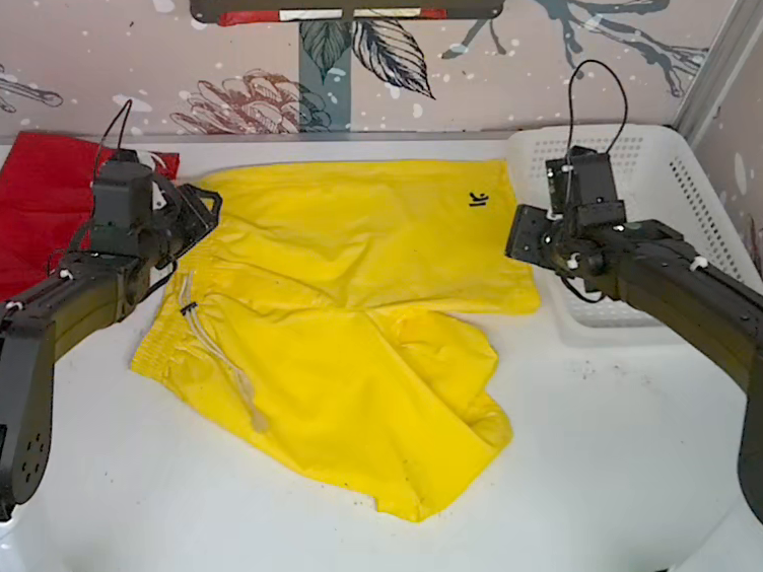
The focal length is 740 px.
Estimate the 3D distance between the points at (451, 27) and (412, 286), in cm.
41.9
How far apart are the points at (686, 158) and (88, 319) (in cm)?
89.2
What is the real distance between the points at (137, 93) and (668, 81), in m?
0.88
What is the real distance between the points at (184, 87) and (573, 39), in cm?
63.3
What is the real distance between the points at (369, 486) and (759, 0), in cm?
88.0
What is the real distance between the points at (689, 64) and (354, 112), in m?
0.55
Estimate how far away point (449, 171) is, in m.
1.19
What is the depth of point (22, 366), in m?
0.51
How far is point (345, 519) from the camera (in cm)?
84.0
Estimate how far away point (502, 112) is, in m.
1.27
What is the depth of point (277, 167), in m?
1.22
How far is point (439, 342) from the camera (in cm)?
96.3
